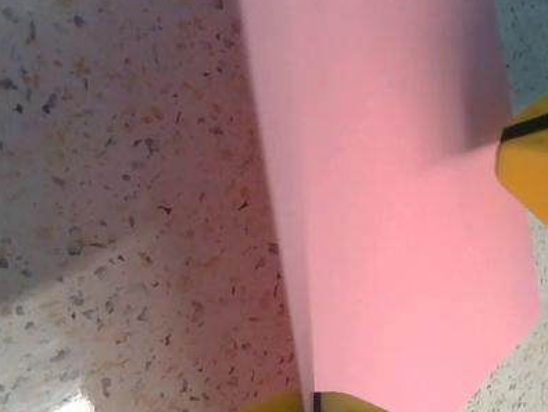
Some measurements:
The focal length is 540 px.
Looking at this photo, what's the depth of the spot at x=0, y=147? Approx. 10.7 cm
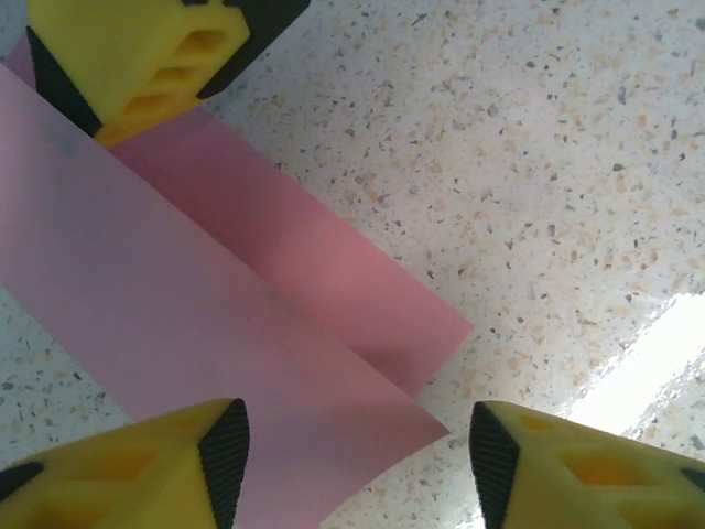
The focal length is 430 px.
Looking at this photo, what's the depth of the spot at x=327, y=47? Approx. 14.1 cm
